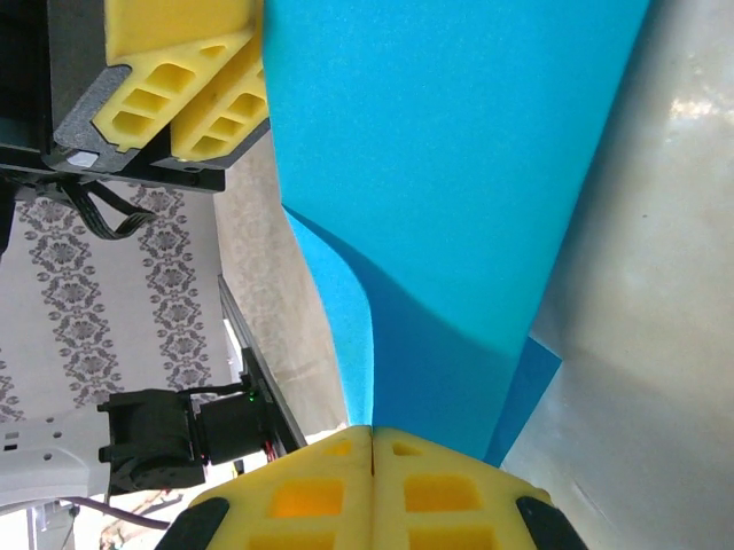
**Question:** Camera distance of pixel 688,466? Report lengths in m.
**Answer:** 0.077 m

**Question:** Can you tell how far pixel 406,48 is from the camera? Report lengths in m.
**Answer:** 0.079 m

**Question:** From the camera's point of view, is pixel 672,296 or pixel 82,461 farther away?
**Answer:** pixel 82,461

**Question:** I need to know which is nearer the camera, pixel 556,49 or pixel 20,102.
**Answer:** pixel 556,49

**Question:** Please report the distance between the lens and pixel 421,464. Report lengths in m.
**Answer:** 0.073 m

